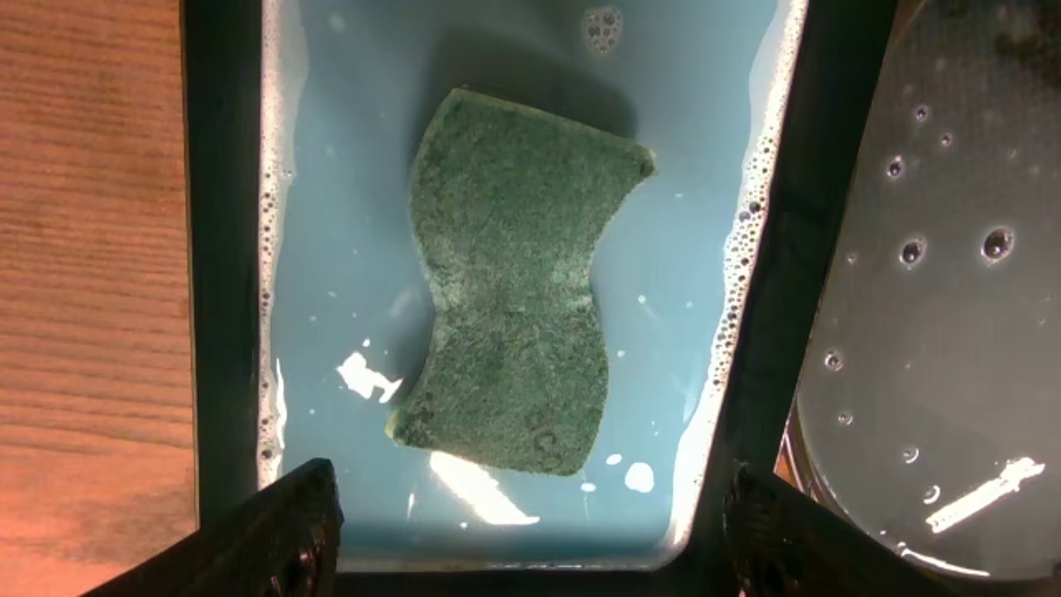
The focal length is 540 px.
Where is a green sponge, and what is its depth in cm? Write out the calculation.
Location: (524, 176)
Edges: (473, 460), (544, 114)
Size in the image = √((544 − 473)² + (460 − 114)²) = 353 px
True size ≈ 11.0 cm
Distance = focal length × true size ÷ size in the image = 540 × 11.0 ÷ 353 = 16.8 cm
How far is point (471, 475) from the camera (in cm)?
20.7
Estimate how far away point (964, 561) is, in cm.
26.8
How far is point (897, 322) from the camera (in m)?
0.224
